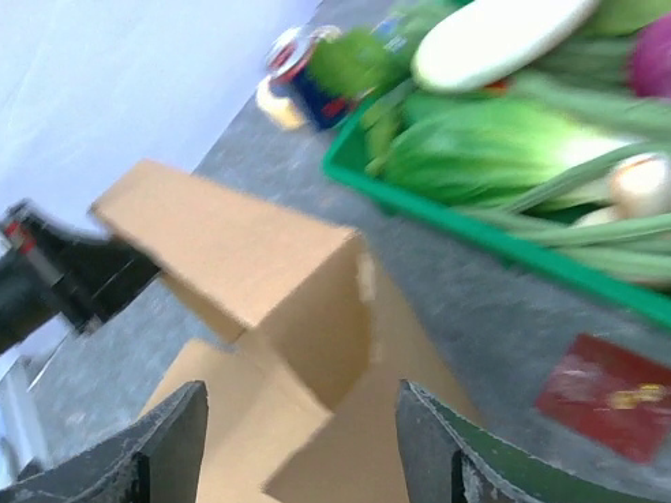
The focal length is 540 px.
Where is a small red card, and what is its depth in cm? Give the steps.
Pixel: (611, 394)
Opposite edges: (592, 440), (636, 355)
Size in the image = sqrt((636 - 592)**2 + (440 - 355)**2) = 96 px
True size ~ 5.8 cm
Depth = focal length * true size / size in the image = 540 * 5.8 / 96 = 32.6 cm
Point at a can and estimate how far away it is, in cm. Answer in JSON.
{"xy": [292, 51], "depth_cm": 43.2}
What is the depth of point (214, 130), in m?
0.74
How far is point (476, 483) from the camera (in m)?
0.08
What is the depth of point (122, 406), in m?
0.60
